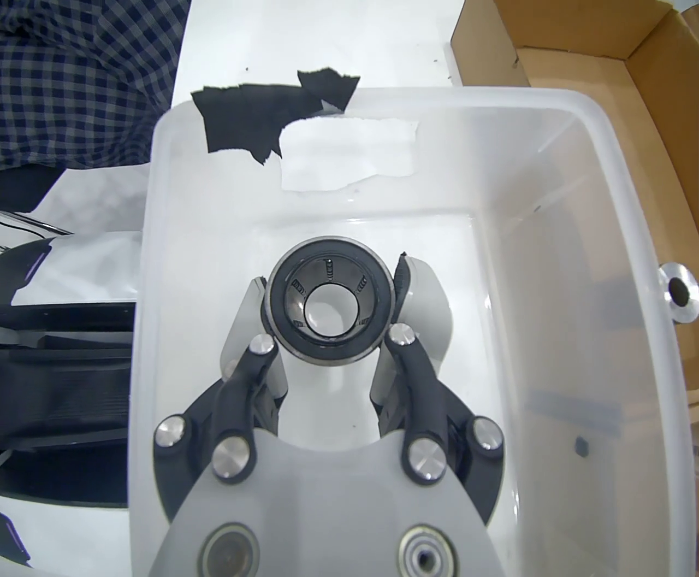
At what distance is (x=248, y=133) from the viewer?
11.6 centimetres

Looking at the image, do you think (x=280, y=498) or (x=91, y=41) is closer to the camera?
(x=280, y=498)

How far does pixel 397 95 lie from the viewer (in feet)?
0.34

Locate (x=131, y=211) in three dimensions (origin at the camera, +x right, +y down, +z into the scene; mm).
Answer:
(-655, -210, 803)

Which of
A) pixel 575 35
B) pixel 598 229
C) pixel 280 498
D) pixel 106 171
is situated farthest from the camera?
pixel 106 171

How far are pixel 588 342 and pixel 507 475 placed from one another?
0.11 metres

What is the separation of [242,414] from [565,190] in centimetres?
16.6

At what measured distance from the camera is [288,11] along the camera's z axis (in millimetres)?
253

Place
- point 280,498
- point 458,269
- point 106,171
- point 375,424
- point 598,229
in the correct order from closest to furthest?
point 280,498, point 598,229, point 375,424, point 458,269, point 106,171

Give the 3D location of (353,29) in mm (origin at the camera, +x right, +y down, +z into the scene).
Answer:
(14, -248, 246)

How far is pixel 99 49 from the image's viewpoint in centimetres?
28.3

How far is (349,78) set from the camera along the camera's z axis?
9.8 centimetres

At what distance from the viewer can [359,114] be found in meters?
0.11

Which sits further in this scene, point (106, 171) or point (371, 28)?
point (106, 171)

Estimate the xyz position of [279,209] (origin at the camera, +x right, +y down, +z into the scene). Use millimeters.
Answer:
(-42, -48, 182)

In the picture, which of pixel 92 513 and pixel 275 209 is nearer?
pixel 275 209

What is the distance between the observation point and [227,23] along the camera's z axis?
0.25 m

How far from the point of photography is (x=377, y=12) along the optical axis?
25.2 cm

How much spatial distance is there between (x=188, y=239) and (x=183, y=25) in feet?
1.09

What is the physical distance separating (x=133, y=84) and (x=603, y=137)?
48.9 centimetres

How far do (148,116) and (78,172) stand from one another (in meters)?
0.74

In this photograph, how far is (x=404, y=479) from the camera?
0.178 ft

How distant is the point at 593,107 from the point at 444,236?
10.7 centimetres
